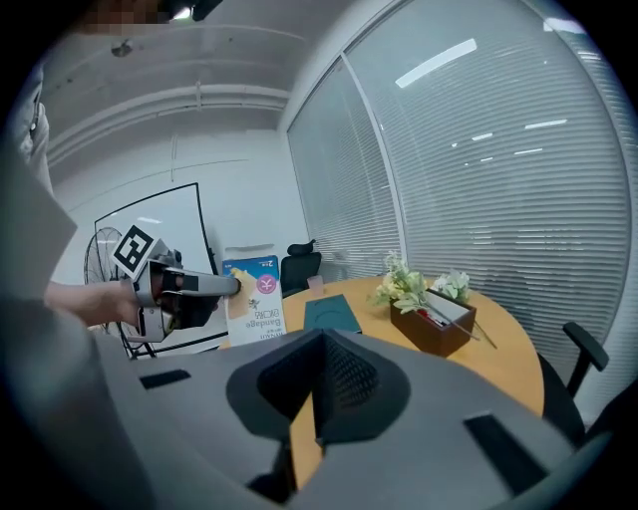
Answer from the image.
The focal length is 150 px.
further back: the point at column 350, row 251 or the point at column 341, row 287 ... The point at column 350, row 251.
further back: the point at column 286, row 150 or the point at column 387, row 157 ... The point at column 286, row 150.
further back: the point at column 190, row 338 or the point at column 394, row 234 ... The point at column 190, row 338.
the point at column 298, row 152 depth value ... 141.1 cm.
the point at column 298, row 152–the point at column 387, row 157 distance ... 110.6 cm.
